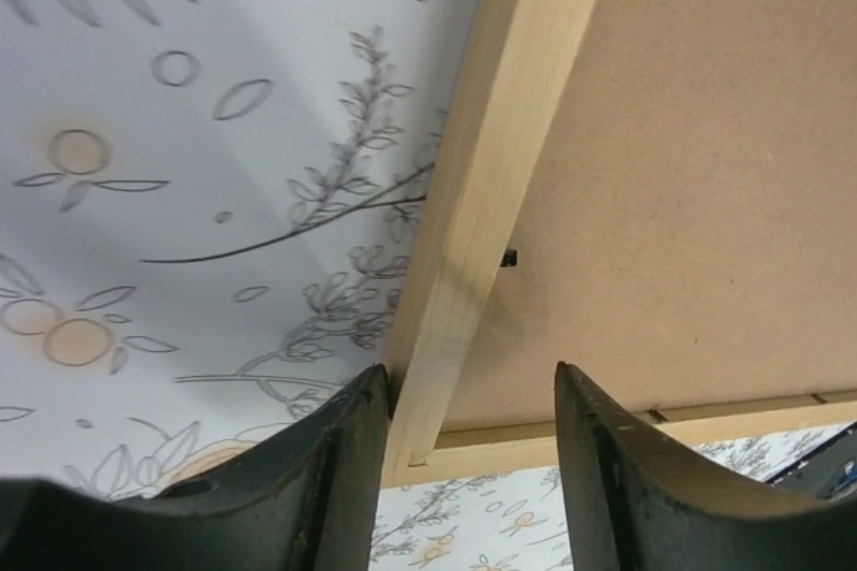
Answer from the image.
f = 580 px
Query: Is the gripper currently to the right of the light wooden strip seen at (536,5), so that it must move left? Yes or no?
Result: no
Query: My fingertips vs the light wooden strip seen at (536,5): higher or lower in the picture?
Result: lower
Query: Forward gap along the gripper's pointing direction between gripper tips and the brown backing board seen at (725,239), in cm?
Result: 4.1 cm
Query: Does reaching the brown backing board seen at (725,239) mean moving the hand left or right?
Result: right
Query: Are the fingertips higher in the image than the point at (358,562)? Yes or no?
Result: yes
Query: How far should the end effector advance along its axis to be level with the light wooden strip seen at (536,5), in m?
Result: 0.023 m
